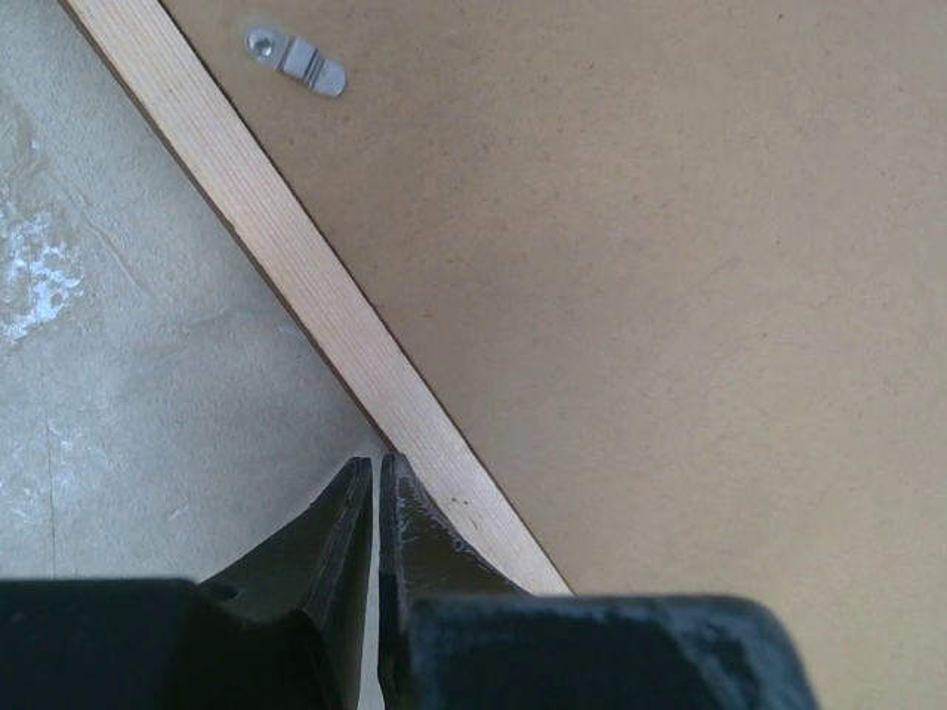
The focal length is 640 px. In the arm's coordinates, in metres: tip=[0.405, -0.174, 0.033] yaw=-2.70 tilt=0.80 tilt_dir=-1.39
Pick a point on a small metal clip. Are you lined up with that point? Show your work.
Small metal clip: pixel (283, 52)
Where the gripper would land if lowered straight down: (363, 453)
Error right in the image ≈ -0.022 m
Error up in the image ≈ 0.094 m
Image right, in the arm's axes = (cos(yaw), sin(yaw)) = (cos(-2.70), sin(-2.70)) = (-0.904, -0.427)
Image up, in the arm's axes = (-sin(yaw), cos(yaw)) = (0.427, -0.904)
Move = error right · image right + error up · image up = -0.022 · (-0.904, -0.427) + 0.094 · (0.427, -0.904) = (0.060, -0.076) m
New position = tip + move = (0.405, -0.174) + (0.060, -0.076) = (0.465, -0.250) m
Distance to move = √(0.060² + (-0.076)²) = 0.097 m
Lined up (within 0.02 m)? 0.097 ≥ 0.02, so no
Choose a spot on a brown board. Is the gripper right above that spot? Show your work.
Brown board: pixel (666, 206)
Where the gripper would land if lowered straight down: (363, 453)
Error right in the image ≈ 0.084 m
Error up in the image ≈ 0.068 m
Image right, in the arm's axes = (cos(yaw), sin(yaw)) = (cos(-2.70), sin(-2.70)) = (-0.904, -0.427)
Image up, in the arm's axes = (-sin(yaw), cos(yaw)) = (0.427, -0.904)
Move = error right · image right + error up · image up = 0.084 · (-0.904, -0.427) + 0.068 · (0.427, -0.904) = (-0.047, -0.097) m
New position = tip + move = (0.405, -0.174) + (-0.047, -0.097) = (0.358, -0.271) m
Distance to move = √((-0.047)² + (-0.097)²) = 0.108 m
Lined up (within 0.02 m)? 0.108 ≥ 0.02, so no
